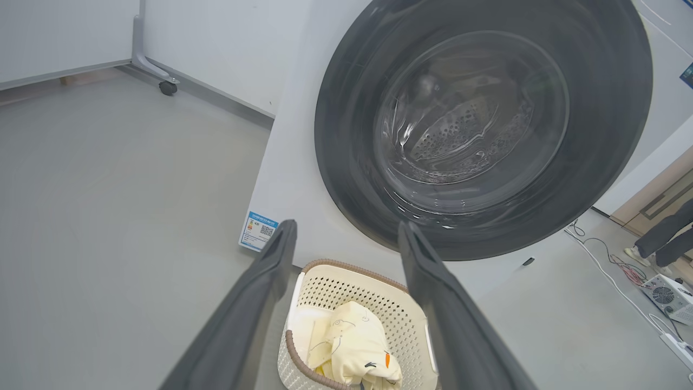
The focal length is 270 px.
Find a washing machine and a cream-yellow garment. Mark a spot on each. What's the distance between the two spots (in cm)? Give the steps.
Washing machine: pixel (461, 119), depth ~ 43.6 cm
Cream-yellow garment: pixel (350, 356), depth ~ 41.7 cm
Difference across the image ~ 42.1 cm
Depth difference = 43.6 - 41.7 = 1.9 cm
Distance = sqrt(difference across the image**2 + depth difference**2) = sqrt(42.1**2 + 1.9**2) = 42.1 cm
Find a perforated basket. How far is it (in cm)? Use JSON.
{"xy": [333, 283], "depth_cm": 54.6}
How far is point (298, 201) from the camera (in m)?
0.51
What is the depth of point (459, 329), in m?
0.06
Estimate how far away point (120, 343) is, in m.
0.40
